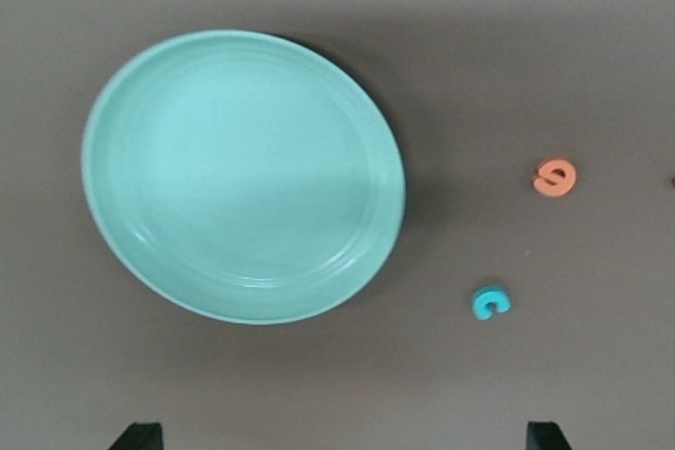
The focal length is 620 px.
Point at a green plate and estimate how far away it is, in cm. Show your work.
Position in the image: (244, 176)
Opposite edges: (85, 137), (402, 216)
Size in the image = √((402 - 85)² + (216 - 137)²) = 327 px
True size ≈ 19.8 cm
Depth = focal length · true size / size in the image = 620 · 19.8 / 327 = 37.5 cm
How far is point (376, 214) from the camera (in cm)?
40.1
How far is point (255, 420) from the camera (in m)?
0.495
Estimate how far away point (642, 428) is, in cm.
49.3
